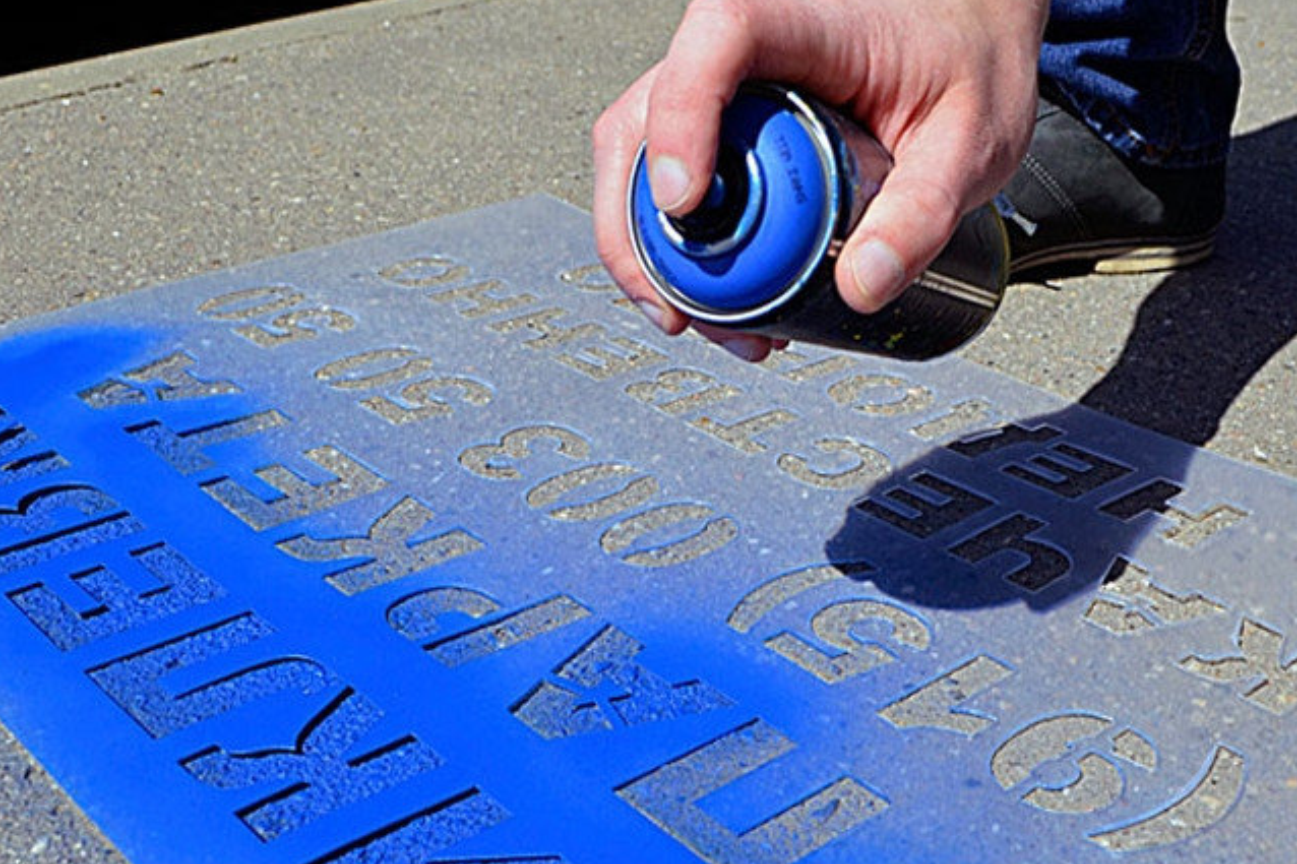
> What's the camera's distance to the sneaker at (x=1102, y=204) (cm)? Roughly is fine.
approx. 127 cm
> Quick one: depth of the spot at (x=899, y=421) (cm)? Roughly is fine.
approx. 114 cm
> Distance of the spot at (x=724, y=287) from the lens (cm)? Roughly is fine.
approx. 80 cm
